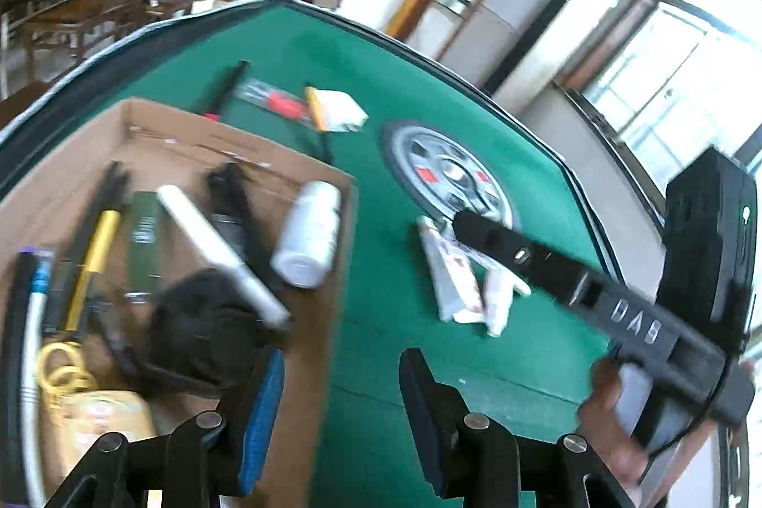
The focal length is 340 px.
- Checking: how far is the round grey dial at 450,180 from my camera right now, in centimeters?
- Roughly 39.0 centimeters from the viewpoint.
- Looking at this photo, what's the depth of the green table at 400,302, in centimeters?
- It's roughly 25.9 centimeters from the lens.
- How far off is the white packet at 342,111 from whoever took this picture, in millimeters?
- Its depth is about 338 millimeters.
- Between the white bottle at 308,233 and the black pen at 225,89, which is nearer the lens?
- That would be the white bottle.
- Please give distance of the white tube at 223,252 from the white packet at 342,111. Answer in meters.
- I'd say 0.233 meters.
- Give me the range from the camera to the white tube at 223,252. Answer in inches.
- Looks like 7.3 inches.
